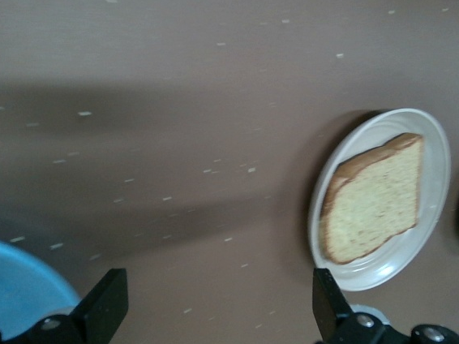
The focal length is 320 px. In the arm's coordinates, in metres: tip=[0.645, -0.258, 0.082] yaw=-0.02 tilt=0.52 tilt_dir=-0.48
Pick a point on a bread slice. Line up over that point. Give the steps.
Bread slice: at (371, 205)
Going straight down, the gripper lands at: (172, 204)
Error right in the picture ≈ 0.199 m
Error up in the picture ≈ -0.040 m
Picture right, in the arm's axes = (cos(yaw), sin(yaw)) = (cos(-0.02), sin(-0.02)) = (1.000, -0.020)
Picture up, in the arm's axes = (-sin(yaw), cos(yaw)) = (0.020, 1.000)
Move = error right × picture right + error up × picture up = 0.199 × (1.000, -0.020) + (-0.040) × (0.020, 1.000) = (0.198, -0.044) m
Target = tip + move = (0.645, -0.258) + (0.198, -0.044) = (0.843, -0.302) m
Length of the move = √(0.198² + (-0.044)²) = 0.203 m
Already lined up (within 0.02 m)? 0.203 ≥ 0.02, so no
